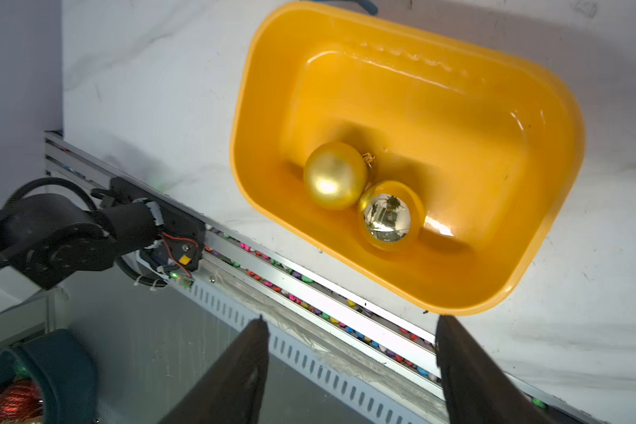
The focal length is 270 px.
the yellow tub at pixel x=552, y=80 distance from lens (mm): 156
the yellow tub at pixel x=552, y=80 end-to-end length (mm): 258
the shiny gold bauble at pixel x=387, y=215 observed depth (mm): 229
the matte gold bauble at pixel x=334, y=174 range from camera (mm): 239
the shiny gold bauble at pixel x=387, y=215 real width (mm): 58
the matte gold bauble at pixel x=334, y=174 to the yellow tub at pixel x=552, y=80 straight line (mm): 163
